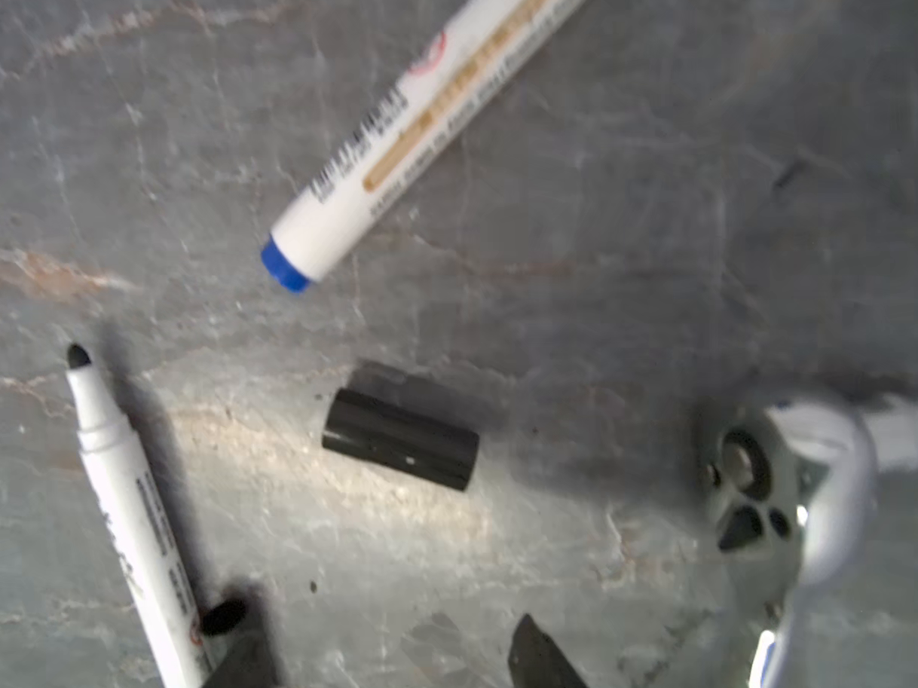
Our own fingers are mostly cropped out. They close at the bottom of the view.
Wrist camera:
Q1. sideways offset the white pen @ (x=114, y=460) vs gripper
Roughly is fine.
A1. Left 7 centimeters

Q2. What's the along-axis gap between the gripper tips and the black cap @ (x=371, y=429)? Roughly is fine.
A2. 4 centimeters

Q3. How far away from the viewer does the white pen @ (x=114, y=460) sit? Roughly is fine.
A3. 13 centimeters

